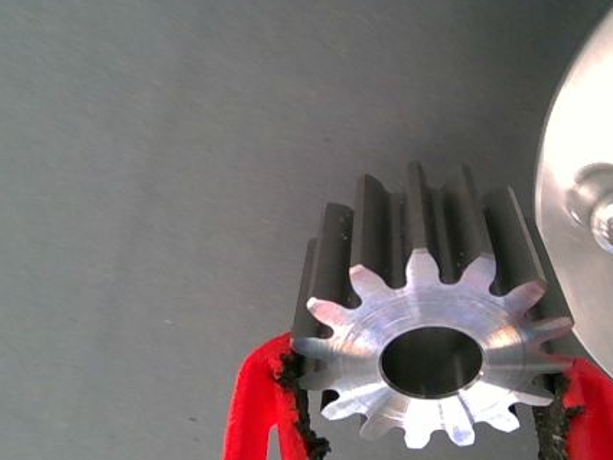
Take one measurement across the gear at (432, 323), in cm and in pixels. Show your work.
True size ≈ 4.5 cm
Opposite edges: (418, 447), (449, 180)
Size in pixels = √((449 - 418)² + (447 - 180)²) = 269 px
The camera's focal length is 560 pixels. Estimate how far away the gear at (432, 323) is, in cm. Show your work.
Distance from the camera = focal length · true size / size in pixels = 560 · 4.5 / 269 = 9.4 cm
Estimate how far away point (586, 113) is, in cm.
12.9
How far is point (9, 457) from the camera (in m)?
0.20
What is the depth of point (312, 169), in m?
0.15
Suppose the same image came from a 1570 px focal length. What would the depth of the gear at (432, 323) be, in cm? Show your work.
Distance from the camera = focal length · true size / size in pixels = 1570 · 4.5 / 269 = 26.3 cm
